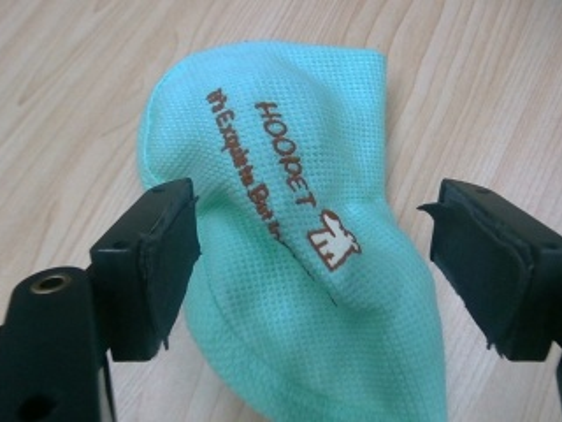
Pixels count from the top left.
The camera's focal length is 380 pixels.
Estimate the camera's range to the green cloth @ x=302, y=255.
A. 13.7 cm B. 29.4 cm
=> A
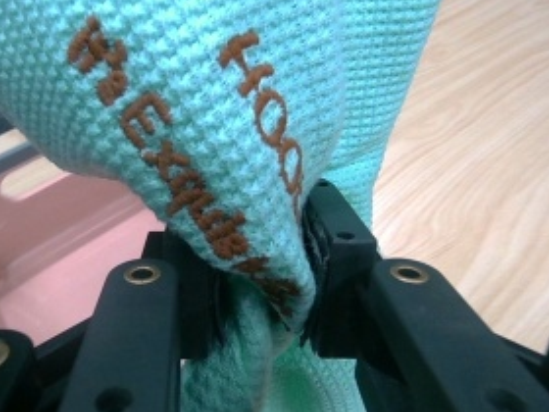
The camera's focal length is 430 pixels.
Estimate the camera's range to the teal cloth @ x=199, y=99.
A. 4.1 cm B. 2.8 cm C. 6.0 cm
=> C
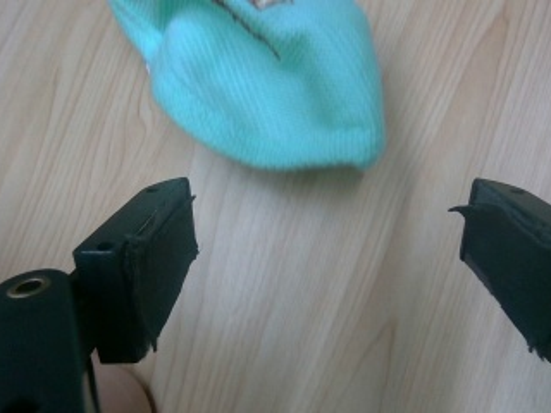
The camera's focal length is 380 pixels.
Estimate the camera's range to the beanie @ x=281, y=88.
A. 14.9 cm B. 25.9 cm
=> A
